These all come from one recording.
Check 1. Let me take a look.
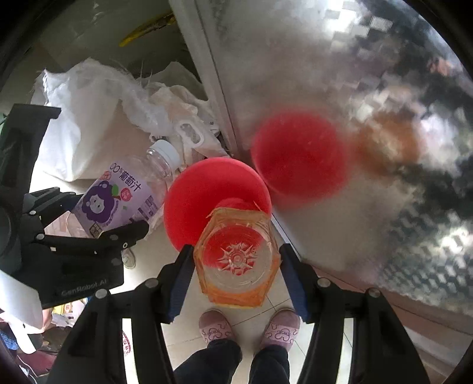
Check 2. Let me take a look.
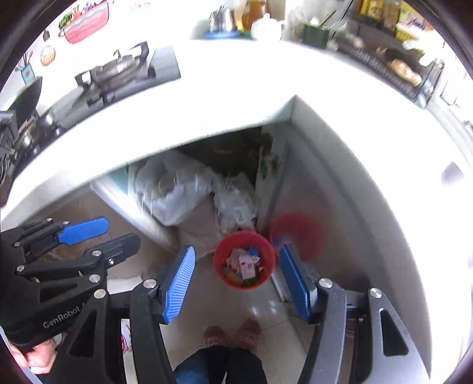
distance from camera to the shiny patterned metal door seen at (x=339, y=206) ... 187 mm
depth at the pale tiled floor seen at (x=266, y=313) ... 710 mm
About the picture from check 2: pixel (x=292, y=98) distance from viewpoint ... 196 mm
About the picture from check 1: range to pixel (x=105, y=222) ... 127 mm
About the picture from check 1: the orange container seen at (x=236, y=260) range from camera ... 99 mm
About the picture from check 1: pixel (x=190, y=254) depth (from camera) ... 105 mm
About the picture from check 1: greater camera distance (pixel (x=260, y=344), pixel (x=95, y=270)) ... pixel (x=260, y=344)
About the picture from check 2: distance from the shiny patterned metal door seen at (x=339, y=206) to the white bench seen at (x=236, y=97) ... 172 mm
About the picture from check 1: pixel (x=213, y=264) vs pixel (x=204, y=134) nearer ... pixel (x=213, y=264)
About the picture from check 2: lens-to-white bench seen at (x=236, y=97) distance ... 178 mm
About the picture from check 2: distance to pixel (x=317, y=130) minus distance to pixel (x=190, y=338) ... -475 mm
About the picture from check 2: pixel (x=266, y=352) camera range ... 607 mm
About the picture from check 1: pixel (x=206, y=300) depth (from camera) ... 550 mm
